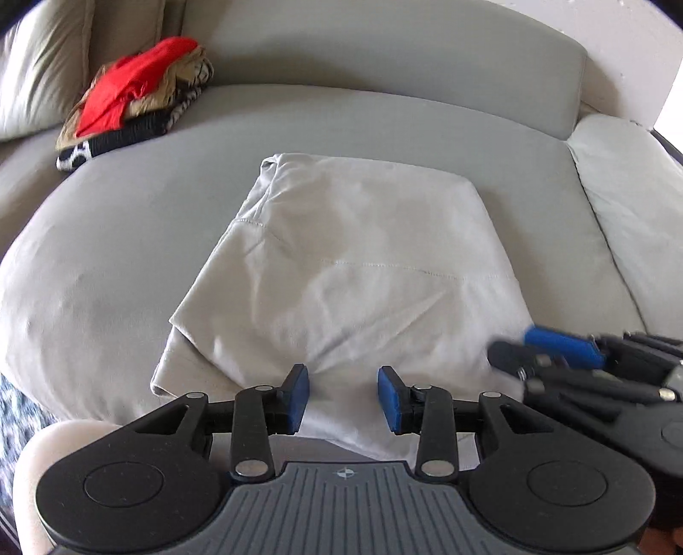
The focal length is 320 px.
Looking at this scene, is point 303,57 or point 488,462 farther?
point 303,57

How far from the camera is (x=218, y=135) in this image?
35.5 cm

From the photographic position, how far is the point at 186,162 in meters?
0.313

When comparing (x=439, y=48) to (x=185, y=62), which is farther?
(x=439, y=48)

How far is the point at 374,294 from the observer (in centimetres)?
18.6

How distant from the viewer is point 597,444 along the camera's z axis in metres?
0.056

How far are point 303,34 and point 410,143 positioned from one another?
1.218ft

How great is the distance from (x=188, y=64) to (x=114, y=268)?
1.405 feet

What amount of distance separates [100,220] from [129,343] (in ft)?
0.568

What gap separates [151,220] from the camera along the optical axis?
0.811 ft

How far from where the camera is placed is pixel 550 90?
1.427 feet

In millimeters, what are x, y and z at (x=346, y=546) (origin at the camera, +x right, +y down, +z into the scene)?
(0, 40, 41)

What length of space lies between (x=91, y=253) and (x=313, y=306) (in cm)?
22.1

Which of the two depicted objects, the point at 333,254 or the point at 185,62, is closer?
the point at 333,254

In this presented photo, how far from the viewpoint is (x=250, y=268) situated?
0.186 m

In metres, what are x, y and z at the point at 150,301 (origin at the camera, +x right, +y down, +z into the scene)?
(-0.141, 0.000, 0.194)

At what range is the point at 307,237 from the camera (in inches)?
8.28

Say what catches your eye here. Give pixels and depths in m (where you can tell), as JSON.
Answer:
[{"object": "grey sofa seat", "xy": [127, 238], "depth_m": 0.231}, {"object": "pale cream garment", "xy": [350, 265], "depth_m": 0.200}, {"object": "backrest", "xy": [384, 56], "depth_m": 0.470}, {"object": "pale cushion", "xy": [38, 64]}, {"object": "lighter seat cushion", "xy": [631, 188]}]
